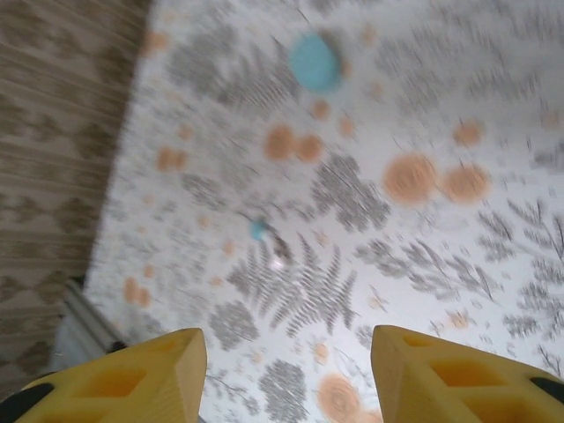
Prompt: By how much, and which way, is the larger teal-blue pebble at 315,62 off to the side of the gripper?
Response: My estimate is 2.9 cm right.

Prompt: By how much, and which way, is the tiny teal-blue earbud at 258,230 off to the side of the gripper?
Response: My estimate is 2.6 cm left.

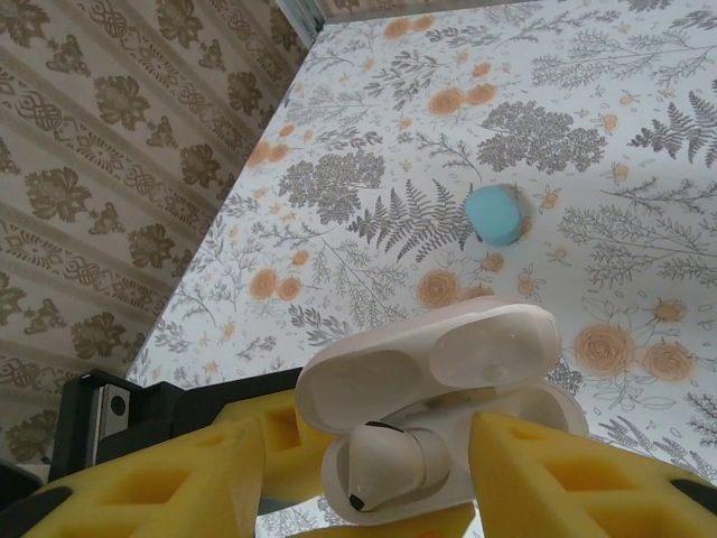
Prompt: By how much, and which way, is the teal-blue earbud at 494,215 off to the side of the gripper?
Response: My estimate is 12.2 cm right.

Prompt: By how much, and which way, is the charging case at 433,393 off to the side of the gripper?
Response: My estimate is 1.5 cm right.

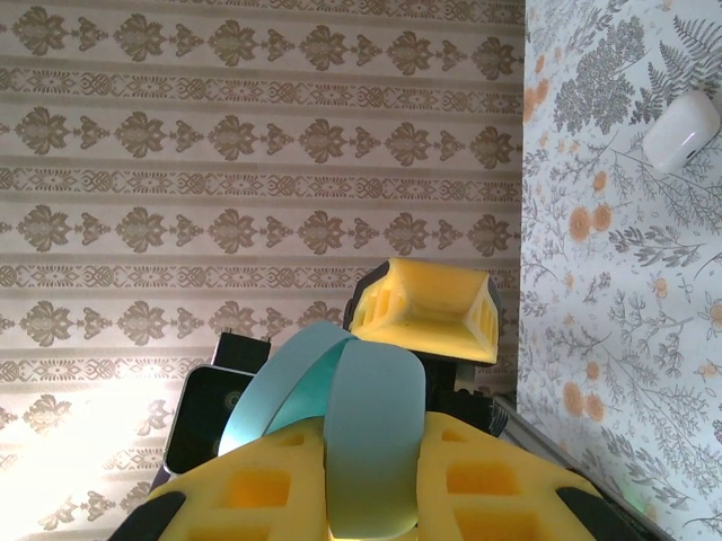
Prompt: By how much, and which way, is the pale earbud at 683,129 off to the side of the gripper?
Response: My estimate is 24.4 cm right.

